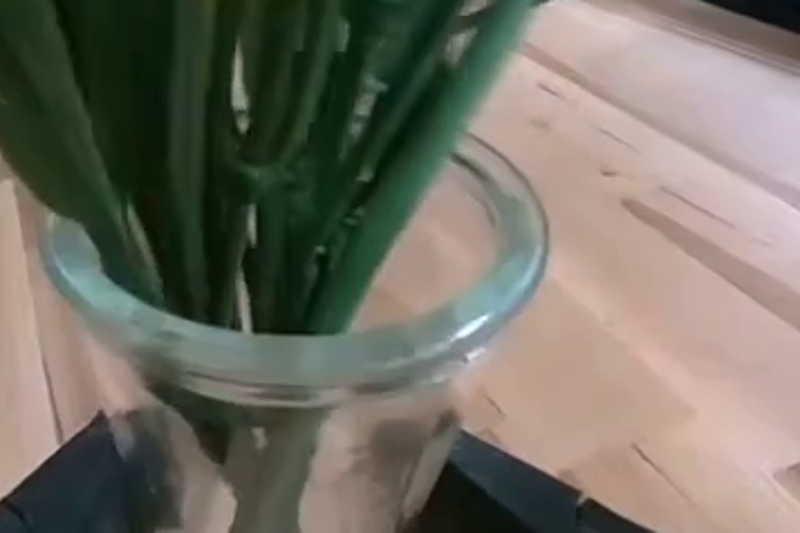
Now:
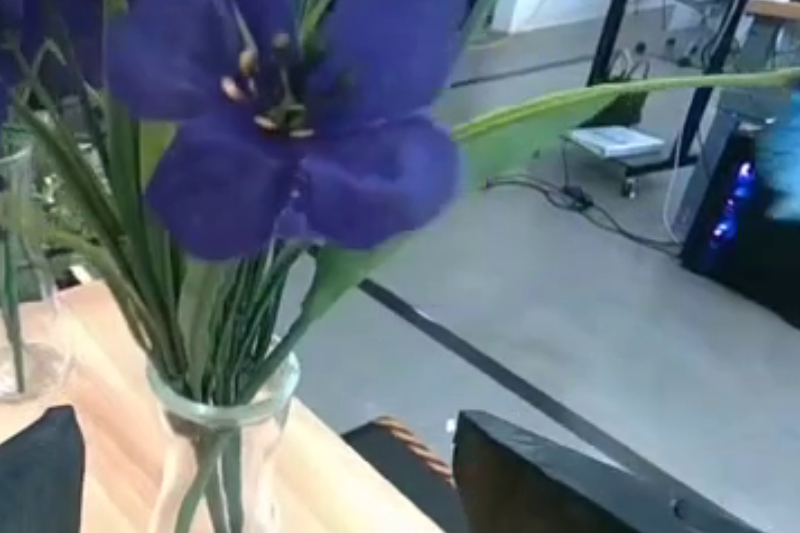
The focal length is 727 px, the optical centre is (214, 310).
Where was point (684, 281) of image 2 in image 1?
out of view
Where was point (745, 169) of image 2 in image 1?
out of view
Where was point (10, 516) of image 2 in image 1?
on the gripper
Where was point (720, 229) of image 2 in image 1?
out of view
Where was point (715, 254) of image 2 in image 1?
out of view
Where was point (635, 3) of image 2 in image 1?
out of view
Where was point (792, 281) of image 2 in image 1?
out of view
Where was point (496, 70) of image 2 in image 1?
out of view
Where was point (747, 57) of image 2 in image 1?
out of view
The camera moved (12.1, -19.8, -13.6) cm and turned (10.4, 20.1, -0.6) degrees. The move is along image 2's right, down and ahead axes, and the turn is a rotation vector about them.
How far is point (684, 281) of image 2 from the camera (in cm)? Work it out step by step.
Match in image 1: out of view, so can't triangulate
Depth: about 239.5 cm
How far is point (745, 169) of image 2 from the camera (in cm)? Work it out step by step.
Match in image 1: out of view, so can't triangulate
Depth: about 227.2 cm
